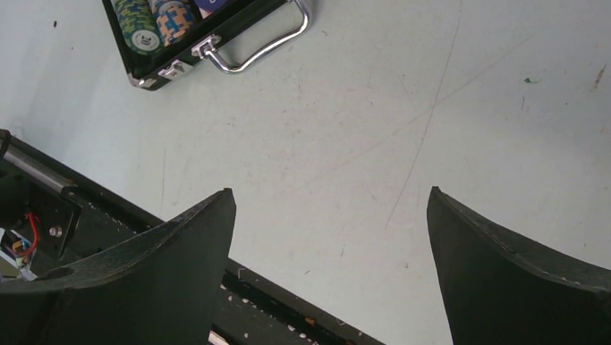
Operator: Quick sanity check: the spot at pixel [568, 173] more than 20 centimeters out from the camera?
Robot: Yes.
Operator: What distance separates the spot at pixel [59, 184] from the camera? I need it in centimeters. Tell me briefly.
Robot: That's 50.1 centimeters.
Operator: 100 centimeters: is the spot at pixel [155, 48] farther than that from the camera?
Robot: No.
Operator: Compute the depth of the spot at pixel [304, 204] in camera coordinates. I need it in centimeters. Tell me briefly.
Robot: Looks like 36.9 centimeters.
Operator: whats closer to the camera the spot at pixel [204, 178] or the spot at pixel [56, 319]
Tell me briefly.
Robot: The spot at pixel [56, 319], I think.
